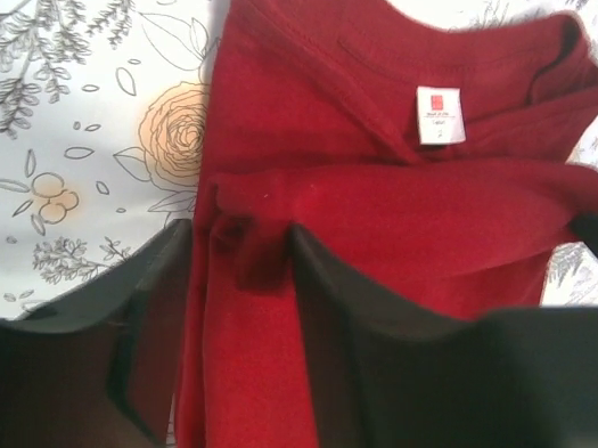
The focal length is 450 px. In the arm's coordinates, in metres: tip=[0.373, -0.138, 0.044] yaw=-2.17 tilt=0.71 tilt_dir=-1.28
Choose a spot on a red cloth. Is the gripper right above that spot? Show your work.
Red cloth: at (457, 225)
Spot straight below the gripper: (237, 232)
Offset right in the picture ≈ 0.100 m
Offset up in the picture ≈ -0.015 m
Picture right, in the arm's axes = (cos(yaw), sin(yaw)) = (cos(-2.17), sin(-2.17)) = (-0.564, -0.826)
Picture up, in the arm's axes = (-sin(yaw), cos(yaw)) = (0.826, -0.564)
Move = offset right × picture right + offset up × picture up = 0.100 × (-0.564, -0.826) + (-0.015) × (0.826, -0.564) = (-0.069, -0.074) m
New position = tip + move = (0.373, -0.138) + (-0.069, -0.074) = (0.304, -0.212) m
Distance to move = √((-0.069)² + (-0.074)²) = 0.101 m
Lined up (within 0.02 m)? 0.101 ≥ 0.02, so no
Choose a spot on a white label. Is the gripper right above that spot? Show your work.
White label: at (439, 105)
Spot straight below the gripper: (237, 232)
Offset right in the picture ≈ 0.114 m
Offset up in the picture ≈ 0.030 m
Picture right, in the arm's axes = (cos(yaw), sin(yaw)) = (cos(-2.17), sin(-2.17)) = (-0.564, -0.826)
Picture up, in the arm's axes = (-sin(yaw), cos(yaw)) = (0.826, -0.564)
Move = offset right × picture right + offset up × picture up = 0.114 × (-0.564, -0.826) + 0.030 × (0.826, -0.564) = (-0.040, -0.111) m
New position = tip + move = (0.373, -0.138) + (-0.040, -0.111) = (0.333, -0.249) m
Distance to move = √((-0.040)² + (-0.111)²) = 0.118 m
Lined up (within 0.02 m)? 0.118 ≥ 0.02, so no
